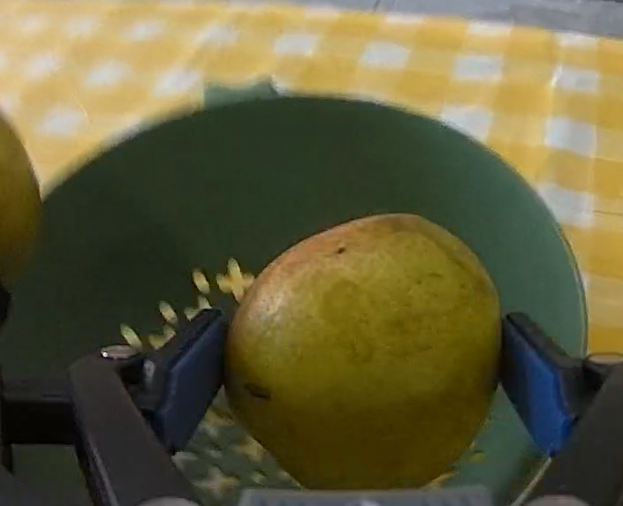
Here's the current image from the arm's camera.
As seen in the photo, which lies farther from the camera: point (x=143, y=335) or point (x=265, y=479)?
Point (x=143, y=335)
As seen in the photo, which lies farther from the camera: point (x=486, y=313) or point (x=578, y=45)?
Point (x=578, y=45)
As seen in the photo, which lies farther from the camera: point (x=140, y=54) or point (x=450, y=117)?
Point (x=140, y=54)
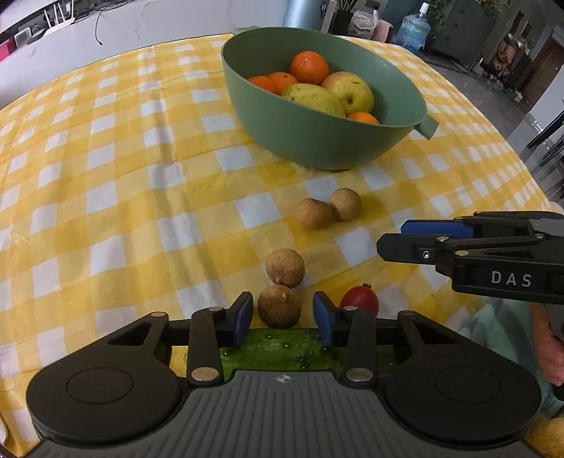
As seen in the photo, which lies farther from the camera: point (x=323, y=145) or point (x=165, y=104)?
Point (x=165, y=104)
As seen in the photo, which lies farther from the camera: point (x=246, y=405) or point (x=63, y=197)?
Point (x=63, y=197)
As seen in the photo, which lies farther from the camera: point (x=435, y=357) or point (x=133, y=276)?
Point (x=133, y=276)
